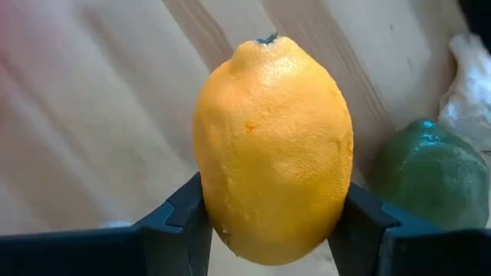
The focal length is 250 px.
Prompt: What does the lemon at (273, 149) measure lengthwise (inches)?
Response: 2.7 in

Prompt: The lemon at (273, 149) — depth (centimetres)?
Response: 6.6 cm

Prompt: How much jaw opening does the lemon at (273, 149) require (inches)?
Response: 1.9 in

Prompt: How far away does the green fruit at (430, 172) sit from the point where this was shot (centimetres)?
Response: 12.8 cm

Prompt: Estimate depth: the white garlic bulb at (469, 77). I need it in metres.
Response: 0.142 m

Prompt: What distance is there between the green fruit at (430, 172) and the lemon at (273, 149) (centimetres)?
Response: 10.7 cm

